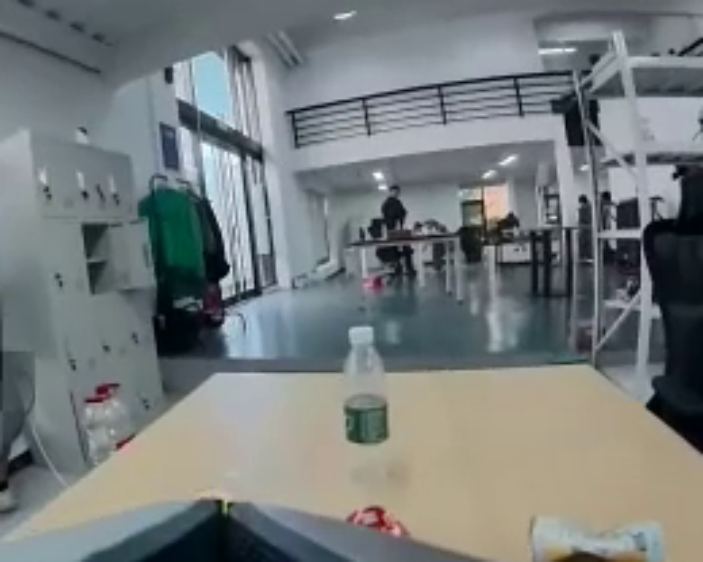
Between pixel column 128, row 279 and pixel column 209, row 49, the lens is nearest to pixel column 128, row 279.
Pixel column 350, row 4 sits 2.31 metres from the camera.
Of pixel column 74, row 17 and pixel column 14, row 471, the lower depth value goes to pixel column 14, row 471.
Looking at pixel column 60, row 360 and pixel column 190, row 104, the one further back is pixel column 190, row 104.
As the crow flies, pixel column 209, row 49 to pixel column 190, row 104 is 1.81 metres.
